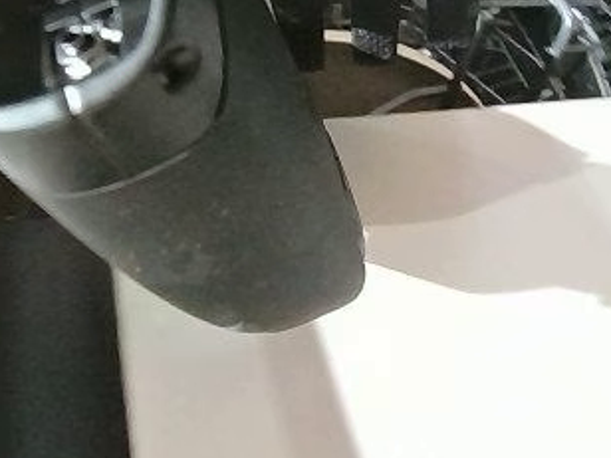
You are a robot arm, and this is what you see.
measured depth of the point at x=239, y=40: 5.7 centimetres
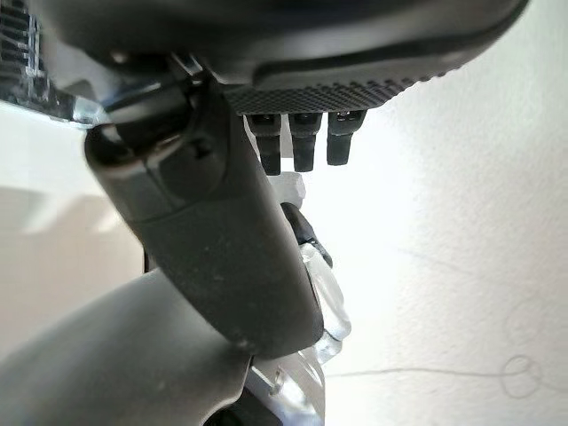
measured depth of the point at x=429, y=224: 51.9 centimetres
